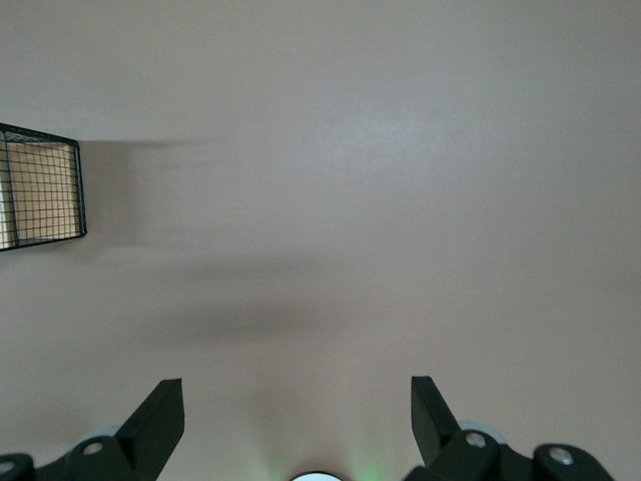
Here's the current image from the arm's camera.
What's farther from the viewpoint: the spot at (441,58) or the spot at (510,453)? Reply in plain English.
Answer:
It's the spot at (441,58).
Measure the spot at (441,58) to the spot at (368,152), straight line. Reply in plain English.
Answer:
Approximately 18.4 centimeters.
Could you work out the distance between the spot at (510,453) and the spot at (494,305)? Reply in plain English.
Answer:
It's about 60.1 centimeters.
How far does the spot at (368,152) lie from the point of view of this shot? Reply in plain English.
Answer:
Close to 62.4 centimeters.
